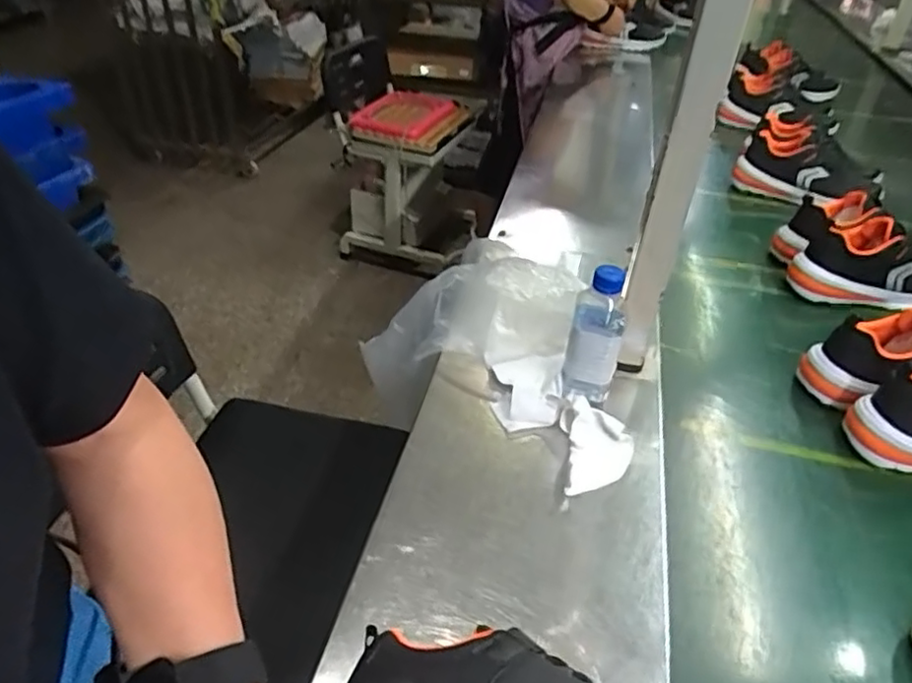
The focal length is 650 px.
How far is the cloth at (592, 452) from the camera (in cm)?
68.4
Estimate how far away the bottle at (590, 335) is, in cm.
72.6
